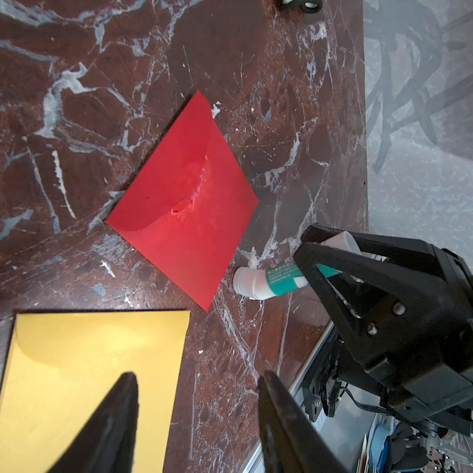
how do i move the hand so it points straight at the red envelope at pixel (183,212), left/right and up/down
0.4 inches to the left / 0.7 inches up.
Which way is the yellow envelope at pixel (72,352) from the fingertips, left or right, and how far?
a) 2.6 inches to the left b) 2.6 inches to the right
a)
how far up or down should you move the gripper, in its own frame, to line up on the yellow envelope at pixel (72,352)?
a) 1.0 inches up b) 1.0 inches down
b)
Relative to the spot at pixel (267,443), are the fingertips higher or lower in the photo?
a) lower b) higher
b)
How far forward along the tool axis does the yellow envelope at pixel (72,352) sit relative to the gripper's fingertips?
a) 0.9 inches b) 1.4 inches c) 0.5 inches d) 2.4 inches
b)
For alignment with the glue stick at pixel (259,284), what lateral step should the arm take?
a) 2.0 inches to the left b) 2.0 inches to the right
b)
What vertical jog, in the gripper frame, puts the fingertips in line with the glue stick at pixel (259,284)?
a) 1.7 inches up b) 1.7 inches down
b)
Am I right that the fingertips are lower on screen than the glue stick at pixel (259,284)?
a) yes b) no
a)
